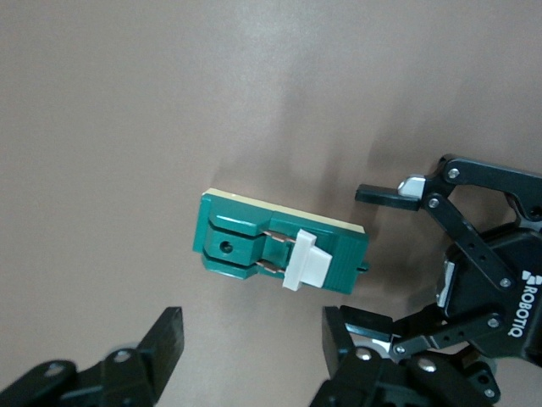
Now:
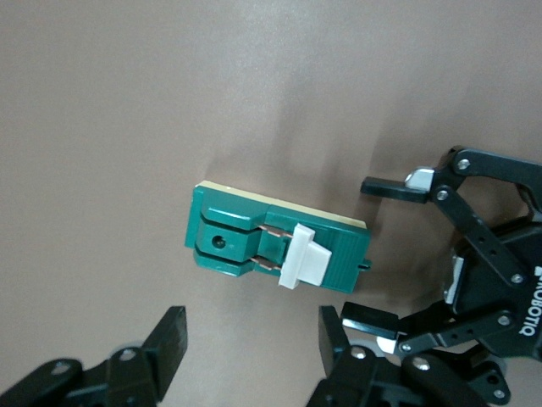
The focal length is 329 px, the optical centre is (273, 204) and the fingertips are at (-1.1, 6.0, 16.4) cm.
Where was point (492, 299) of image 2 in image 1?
[482, 302]
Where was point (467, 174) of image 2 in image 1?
[457, 182]
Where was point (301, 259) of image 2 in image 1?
[303, 263]
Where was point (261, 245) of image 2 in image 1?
[265, 249]
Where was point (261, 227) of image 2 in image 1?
[265, 233]
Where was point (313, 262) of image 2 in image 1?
[315, 265]
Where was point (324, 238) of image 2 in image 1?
[325, 243]
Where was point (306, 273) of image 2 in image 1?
[309, 276]
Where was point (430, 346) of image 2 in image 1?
[424, 348]
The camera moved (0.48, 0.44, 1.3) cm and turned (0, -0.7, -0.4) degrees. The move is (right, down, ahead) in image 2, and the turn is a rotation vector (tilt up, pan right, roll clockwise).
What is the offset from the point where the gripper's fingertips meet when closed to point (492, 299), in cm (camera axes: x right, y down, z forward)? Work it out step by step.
Match in image 1: (482, 302)
Lens distortion: small
Without the rotation = (482, 302) rotated by (0, 0.7, 0.4) degrees = (487, 304)
Disparity in x = 487 - 492 = -5 px, too small to triangulate
Depth by eye: about 16.7 cm
Right of the camera: about 11.3 cm
Down from the camera: about 4.9 cm
From the fingertips = (right, down, depth) - fingertips = (11.3, 4.9, 16.7) - (-1.1, 6.0, 16.4) = (12.4, -1.1, 0.3) cm
Is that point where the fingertips would close? no
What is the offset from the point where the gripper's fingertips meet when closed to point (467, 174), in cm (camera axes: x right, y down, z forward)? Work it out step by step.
Match in image 1: (457, 182)
Lens distortion: small
Without the rotation = (457, 182) rotated by (0, 0.7, 0.4) degrees = (462, 183)
Disparity in y = 183 - 174 = 9 px, too small to triangulate
Depth by eye: about 15.9 cm
Right of the camera = (x - centre x) * depth / focal length = (467 - 273) * 15.9 / 329 = 9.4 cm
Down from the camera = (y - centre y) * depth / focal length = (174 - 204) * 15.9 / 329 = -1.4 cm
From the fingertips = (right, down, depth) - fingertips = (9.4, -1.4, 15.9) - (-1.1, 6.0, 16.4) = (10.5, -7.4, -0.5) cm
Is that point where the fingertips would close? no
